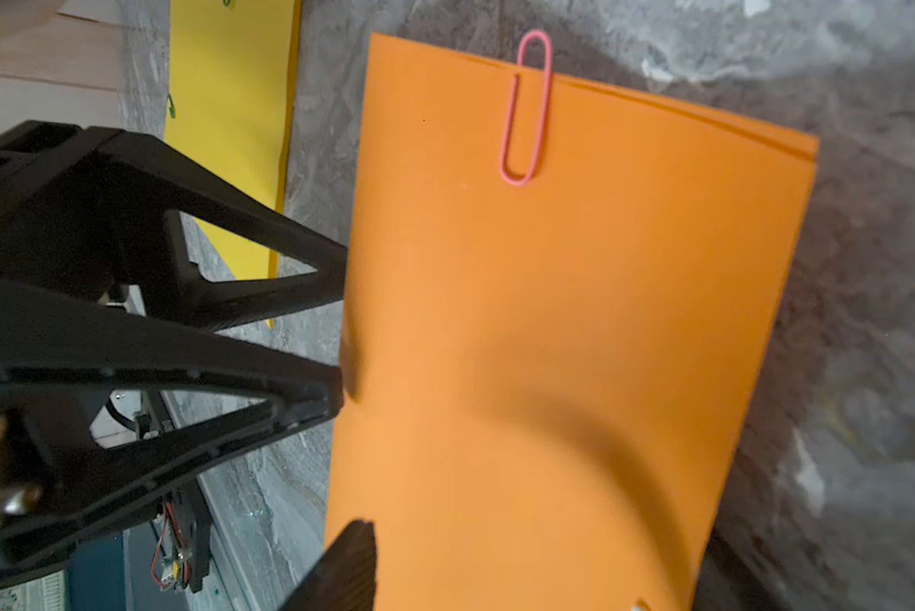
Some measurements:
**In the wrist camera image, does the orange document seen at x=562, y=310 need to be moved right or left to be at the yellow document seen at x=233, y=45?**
left

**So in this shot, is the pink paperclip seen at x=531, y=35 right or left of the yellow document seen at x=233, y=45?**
right

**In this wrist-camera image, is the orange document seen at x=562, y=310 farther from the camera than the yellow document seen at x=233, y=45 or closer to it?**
closer

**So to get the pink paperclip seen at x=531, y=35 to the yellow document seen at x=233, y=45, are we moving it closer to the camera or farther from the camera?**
farther

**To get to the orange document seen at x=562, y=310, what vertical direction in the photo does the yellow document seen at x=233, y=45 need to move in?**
down

